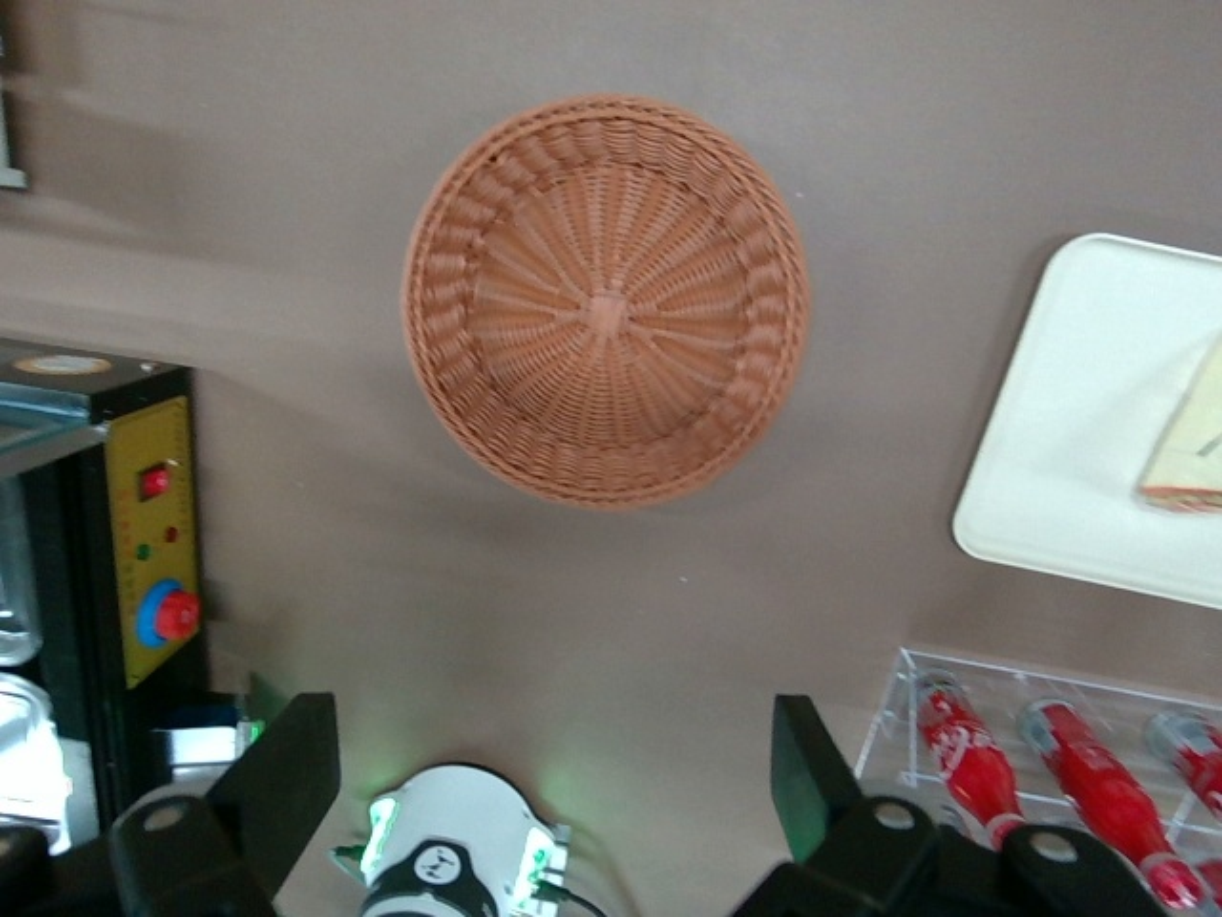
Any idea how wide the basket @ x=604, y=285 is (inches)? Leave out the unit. 11.5
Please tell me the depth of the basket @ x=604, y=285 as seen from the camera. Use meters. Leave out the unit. 0.573
